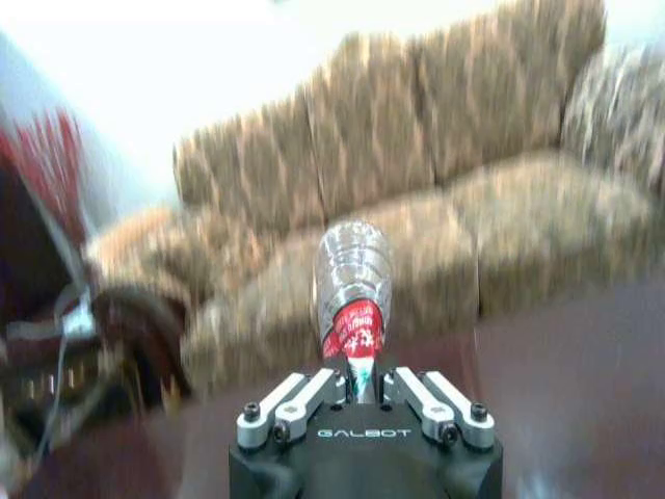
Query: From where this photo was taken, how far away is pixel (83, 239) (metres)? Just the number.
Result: 2.09
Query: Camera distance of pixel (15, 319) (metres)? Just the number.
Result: 2.00
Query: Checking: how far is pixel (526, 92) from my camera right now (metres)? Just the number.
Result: 1.44
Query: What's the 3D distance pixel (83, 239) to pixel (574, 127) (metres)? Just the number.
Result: 2.67
